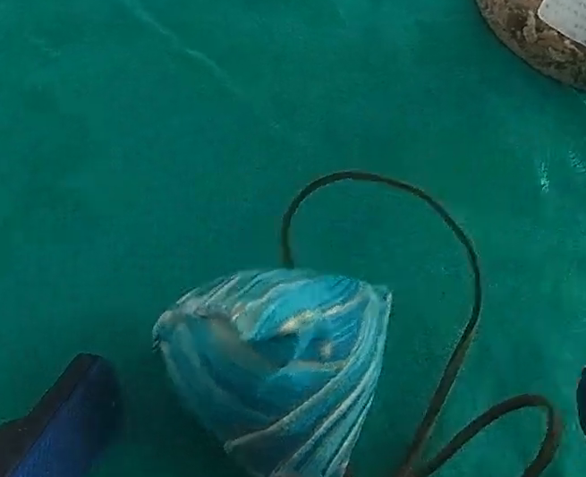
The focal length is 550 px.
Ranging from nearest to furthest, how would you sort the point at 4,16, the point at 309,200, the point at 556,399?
1. the point at 556,399
2. the point at 309,200
3. the point at 4,16

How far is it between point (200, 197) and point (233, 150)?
0.017 metres

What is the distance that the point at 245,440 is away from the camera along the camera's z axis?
3.75 inches

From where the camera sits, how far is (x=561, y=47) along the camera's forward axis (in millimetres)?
166

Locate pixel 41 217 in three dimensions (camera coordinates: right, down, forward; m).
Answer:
(-0.066, -0.004, 0.135)

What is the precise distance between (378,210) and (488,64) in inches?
3.02

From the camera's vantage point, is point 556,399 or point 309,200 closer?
point 556,399

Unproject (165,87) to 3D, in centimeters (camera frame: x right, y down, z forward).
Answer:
(-3.9, -4.5, 15.9)

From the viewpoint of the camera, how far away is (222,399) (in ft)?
0.312

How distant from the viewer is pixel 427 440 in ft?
0.381

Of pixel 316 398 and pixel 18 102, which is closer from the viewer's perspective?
pixel 316 398

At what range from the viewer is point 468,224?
144 millimetres

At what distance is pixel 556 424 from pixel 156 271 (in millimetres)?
104

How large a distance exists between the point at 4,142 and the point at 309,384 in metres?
0.114

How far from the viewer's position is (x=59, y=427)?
0.089 m

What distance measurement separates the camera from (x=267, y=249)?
0.449 feet

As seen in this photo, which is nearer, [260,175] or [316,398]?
[316,398]

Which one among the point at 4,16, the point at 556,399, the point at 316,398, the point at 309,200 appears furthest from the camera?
the point at 4,16

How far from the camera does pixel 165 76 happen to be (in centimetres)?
16.1

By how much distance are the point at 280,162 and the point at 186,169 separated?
1.01 inches

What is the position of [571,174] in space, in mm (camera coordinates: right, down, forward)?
(86, -19, 155)

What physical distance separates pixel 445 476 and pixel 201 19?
0.155 m

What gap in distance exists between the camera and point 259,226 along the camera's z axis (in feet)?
0.458
